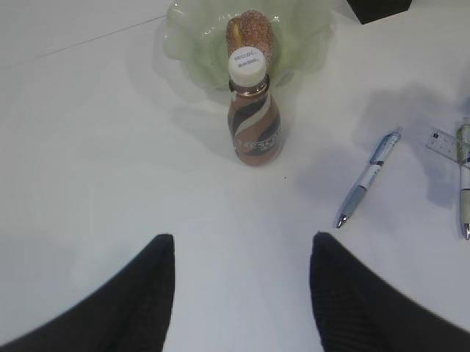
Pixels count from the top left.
Ignoring the half of the frame that the part of the pen holder at (372, 12) is missing from, which half remains to look at, left or right? -> right
Is the part of the pen holder at (372, 12) lost if only the right half of the frame is kept? -> no
